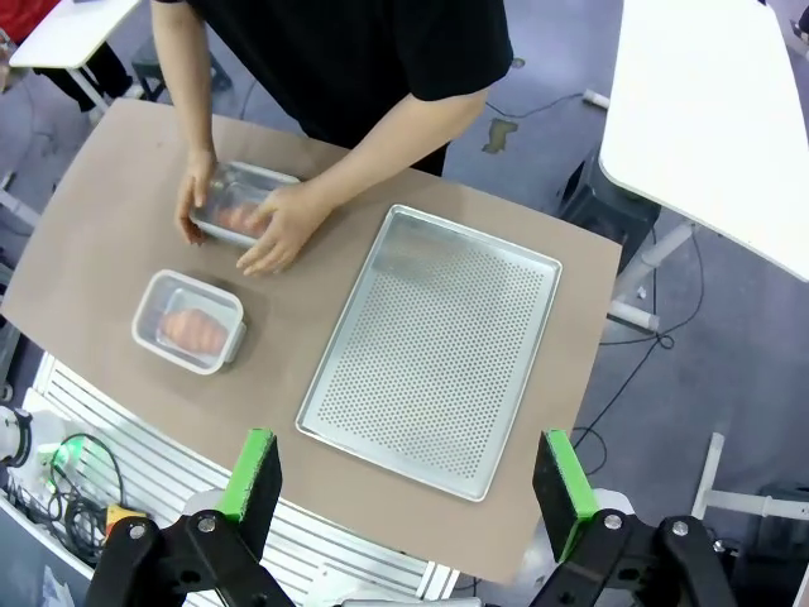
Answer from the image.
Facing the lens head-on, would the croissant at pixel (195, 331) be off to your left or right? Format: JSON
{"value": "right"}

If the photo were flipped vertically, which side would the croissant be on, left or right? Format: JSON
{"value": "left"}

